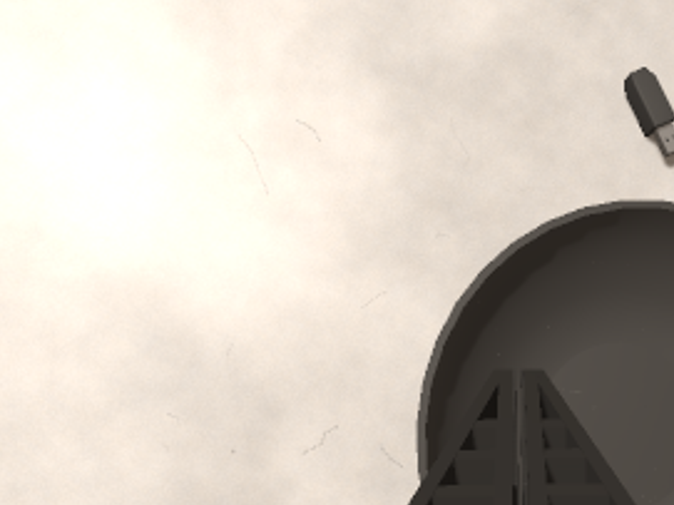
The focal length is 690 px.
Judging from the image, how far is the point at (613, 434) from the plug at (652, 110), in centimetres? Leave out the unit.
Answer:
13.5
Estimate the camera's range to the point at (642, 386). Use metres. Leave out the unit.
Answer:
0.255
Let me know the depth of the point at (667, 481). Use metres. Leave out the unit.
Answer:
0.247
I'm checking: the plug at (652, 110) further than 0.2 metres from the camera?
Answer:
yep
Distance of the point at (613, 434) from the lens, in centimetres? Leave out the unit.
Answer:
25.3
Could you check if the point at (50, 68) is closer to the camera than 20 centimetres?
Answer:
nope
